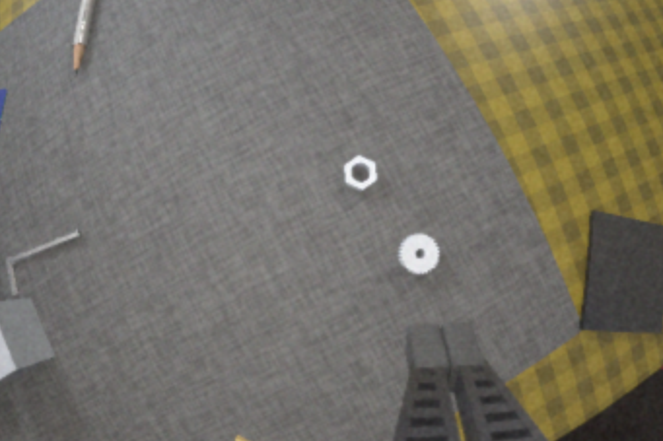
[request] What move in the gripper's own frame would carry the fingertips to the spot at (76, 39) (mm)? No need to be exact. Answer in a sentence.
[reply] In the tool frame, the spot at (76, 39) is offset from the fingertips by 208 millimeters left, 105 millimeters up and 153 millimeters forward.
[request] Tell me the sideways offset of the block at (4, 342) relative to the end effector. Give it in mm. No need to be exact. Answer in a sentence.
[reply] The side offset from the fingertips to the block at (4, 342) works out to 220 millimeters left.
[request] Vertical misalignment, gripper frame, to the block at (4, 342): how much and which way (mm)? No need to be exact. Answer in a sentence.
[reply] The up/down offset of the block at (4, 342) from the tool axis, in the end effector's frame, is 44 millimeters down.
